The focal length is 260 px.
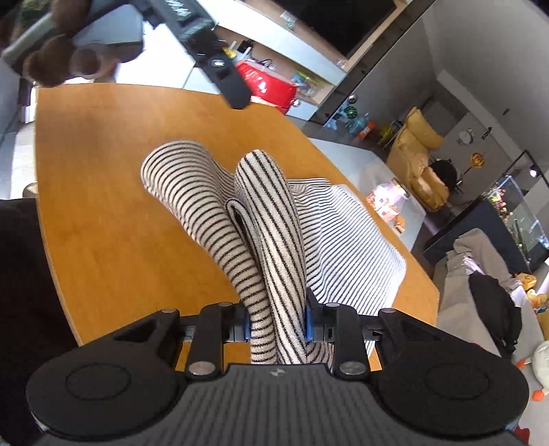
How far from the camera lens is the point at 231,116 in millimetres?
408

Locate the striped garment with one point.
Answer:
(270, 240)

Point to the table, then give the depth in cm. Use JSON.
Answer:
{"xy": [102, 171], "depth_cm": 18.6}

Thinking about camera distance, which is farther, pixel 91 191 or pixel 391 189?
pixel 391 189

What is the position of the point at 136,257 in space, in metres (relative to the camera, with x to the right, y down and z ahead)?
(-0.100, 0.017, 0.163)

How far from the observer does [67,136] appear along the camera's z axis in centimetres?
17.8

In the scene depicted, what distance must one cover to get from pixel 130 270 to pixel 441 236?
8.650ft

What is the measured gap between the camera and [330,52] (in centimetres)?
209.3

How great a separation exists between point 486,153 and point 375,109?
2.923 meters

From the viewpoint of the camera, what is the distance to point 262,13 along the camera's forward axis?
126.5cm

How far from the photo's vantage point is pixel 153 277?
163mm

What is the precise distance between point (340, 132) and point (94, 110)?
11.913 feet

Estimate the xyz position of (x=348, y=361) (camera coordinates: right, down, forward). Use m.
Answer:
(0.018, 0.033, 0.058)

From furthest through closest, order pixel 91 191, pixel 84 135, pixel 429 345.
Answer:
pixel 84 135 → pixel 91 191 → pixel 429 345

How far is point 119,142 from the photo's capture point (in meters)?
0.218

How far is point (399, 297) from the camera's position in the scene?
1.132 ft

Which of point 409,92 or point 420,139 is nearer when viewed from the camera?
point 420,139

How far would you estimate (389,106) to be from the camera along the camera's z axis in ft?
13.872

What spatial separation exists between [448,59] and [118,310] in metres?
5.885
